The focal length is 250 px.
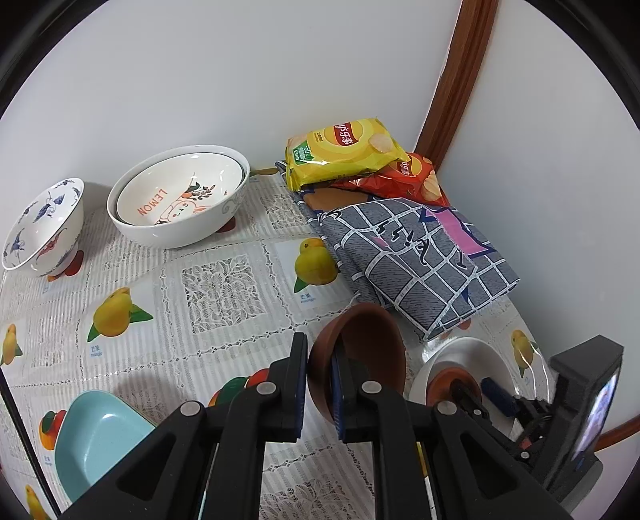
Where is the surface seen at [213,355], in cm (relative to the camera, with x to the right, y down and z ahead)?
(-9.5, 7.1, 20.7)

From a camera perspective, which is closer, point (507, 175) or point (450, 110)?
point (507, 175)

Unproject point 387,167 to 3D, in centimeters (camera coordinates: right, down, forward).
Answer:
(11.6, -18.1, 36.1)

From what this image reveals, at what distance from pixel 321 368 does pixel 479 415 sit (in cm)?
15.8

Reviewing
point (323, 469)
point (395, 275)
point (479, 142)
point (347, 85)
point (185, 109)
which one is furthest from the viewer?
point (479, 142)

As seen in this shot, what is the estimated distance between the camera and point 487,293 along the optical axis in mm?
282

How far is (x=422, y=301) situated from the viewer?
211 millimetres

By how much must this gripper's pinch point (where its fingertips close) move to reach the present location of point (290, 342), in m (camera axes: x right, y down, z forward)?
(-0.025, 0.026, 0.100)

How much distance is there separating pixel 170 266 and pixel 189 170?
0.169 m

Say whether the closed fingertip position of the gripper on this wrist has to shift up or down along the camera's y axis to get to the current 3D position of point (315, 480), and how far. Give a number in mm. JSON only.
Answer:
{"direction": "down", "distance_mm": 135}

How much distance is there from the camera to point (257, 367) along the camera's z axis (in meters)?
0.209

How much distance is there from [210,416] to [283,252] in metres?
0.235

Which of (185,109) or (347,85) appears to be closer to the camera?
(185,109)

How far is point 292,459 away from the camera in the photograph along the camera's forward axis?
0.542 feet

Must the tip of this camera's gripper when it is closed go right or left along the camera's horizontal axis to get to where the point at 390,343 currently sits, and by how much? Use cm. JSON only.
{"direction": "right", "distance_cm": 4.3}

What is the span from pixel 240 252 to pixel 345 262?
0.398ft

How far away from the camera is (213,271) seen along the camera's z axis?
0.842 ft

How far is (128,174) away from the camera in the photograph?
25.1 cm

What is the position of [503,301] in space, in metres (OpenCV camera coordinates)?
(0.305, 0.037, 0.315)

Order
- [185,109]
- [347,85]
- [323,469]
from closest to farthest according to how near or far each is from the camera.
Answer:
[323,469], [185,109], [347,85]

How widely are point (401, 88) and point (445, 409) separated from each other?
0.541m

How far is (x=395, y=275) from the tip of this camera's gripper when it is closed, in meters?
0.130

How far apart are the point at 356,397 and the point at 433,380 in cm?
15.9

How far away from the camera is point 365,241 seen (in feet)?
0.830

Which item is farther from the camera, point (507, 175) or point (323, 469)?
point (507, 175)

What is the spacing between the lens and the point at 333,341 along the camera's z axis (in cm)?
10.2

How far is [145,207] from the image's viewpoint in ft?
0.911
